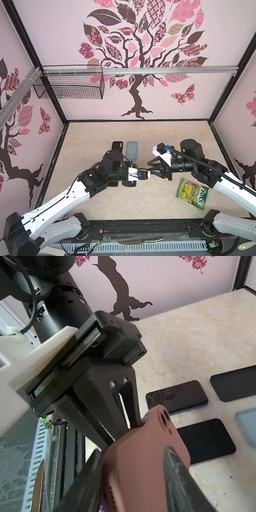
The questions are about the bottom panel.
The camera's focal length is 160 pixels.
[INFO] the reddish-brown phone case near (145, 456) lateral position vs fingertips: right 1.1 cm
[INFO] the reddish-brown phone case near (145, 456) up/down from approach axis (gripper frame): down 1.7 cm
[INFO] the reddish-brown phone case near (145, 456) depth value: 11.2 cm
